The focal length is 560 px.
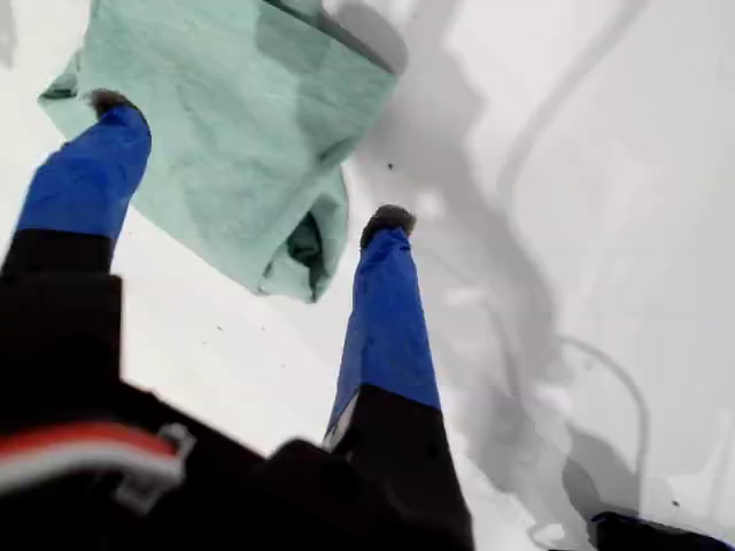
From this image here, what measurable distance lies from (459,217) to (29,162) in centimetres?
33.3

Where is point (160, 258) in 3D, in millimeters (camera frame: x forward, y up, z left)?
(415, 12, 150)

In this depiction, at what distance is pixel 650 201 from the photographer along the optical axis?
10.92 inches

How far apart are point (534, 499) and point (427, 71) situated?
10.62 inches

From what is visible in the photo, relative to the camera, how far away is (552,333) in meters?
0.321

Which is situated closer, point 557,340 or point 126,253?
point 557,340

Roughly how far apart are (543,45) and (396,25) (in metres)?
0.073

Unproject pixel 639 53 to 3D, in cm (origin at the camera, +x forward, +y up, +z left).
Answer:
(25.4, 10.0, -12.3)

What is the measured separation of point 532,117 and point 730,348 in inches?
6.09

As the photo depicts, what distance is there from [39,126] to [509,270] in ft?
1.151

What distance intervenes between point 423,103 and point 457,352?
151 mm

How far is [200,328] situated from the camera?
423 mm

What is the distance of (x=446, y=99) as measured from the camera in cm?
29.4

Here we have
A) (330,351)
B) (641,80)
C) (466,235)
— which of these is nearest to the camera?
(641,80)

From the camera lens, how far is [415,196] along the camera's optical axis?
1.052ft

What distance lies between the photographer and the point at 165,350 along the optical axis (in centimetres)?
44.3

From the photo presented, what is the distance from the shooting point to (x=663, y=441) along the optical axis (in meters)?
0.317

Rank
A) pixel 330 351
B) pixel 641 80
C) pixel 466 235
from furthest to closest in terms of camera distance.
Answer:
1. pixel 330 351
2. pixel 466 235
3. pixel 641 80

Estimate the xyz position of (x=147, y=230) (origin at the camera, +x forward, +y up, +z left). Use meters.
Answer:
(0.409, 0.033, 0.157)

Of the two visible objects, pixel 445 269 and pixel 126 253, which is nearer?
pixel 445 269

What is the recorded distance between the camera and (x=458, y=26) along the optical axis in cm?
27.7

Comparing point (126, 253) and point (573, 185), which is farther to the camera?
point (126, 253)

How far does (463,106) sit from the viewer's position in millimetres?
292
